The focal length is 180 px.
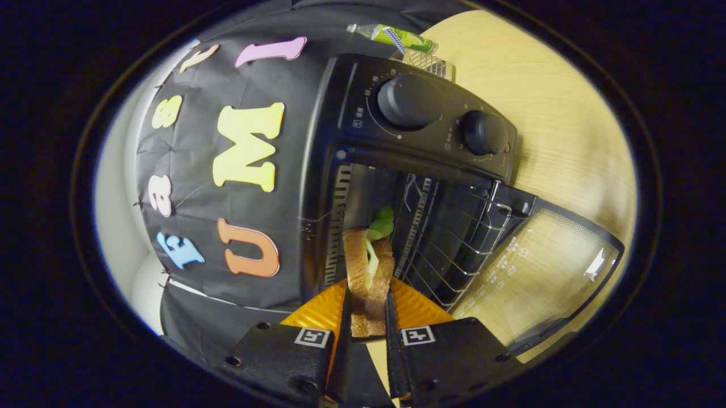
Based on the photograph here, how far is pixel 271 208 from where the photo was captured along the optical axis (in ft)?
2.042

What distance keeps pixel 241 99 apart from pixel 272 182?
1.423 feet

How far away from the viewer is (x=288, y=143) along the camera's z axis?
55.5cm

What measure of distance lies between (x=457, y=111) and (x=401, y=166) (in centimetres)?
6.0

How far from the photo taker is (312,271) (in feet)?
0.367

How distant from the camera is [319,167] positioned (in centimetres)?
8.8

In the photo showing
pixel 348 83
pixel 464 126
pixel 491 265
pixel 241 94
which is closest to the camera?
pixel 348 83

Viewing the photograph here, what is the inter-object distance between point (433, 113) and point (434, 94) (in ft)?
0.047

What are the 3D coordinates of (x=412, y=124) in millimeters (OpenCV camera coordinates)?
(23, -50, 86)

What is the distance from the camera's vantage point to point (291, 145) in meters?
0.559

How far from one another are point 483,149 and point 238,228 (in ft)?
2.716

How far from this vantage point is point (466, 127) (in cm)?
9.8

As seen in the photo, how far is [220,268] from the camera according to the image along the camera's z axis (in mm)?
655

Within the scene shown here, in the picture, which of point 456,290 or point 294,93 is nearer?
point 456,290

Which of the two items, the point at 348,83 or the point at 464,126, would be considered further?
the point at 464,126

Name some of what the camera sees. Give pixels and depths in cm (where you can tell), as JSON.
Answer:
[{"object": "toaster oven", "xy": [420, 187]}, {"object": "sandwich", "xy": [368, 272]}, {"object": "orange plate", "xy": [420, 309], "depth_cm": 8.3}, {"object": "wire rack", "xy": [454, 250]}, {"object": "glass door", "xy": [544, 278]}, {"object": "wooden table", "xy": [562, 114]}]

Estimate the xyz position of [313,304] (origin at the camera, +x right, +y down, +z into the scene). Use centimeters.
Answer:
(-3.2, 6.6, 9.0)

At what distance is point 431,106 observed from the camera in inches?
3.14
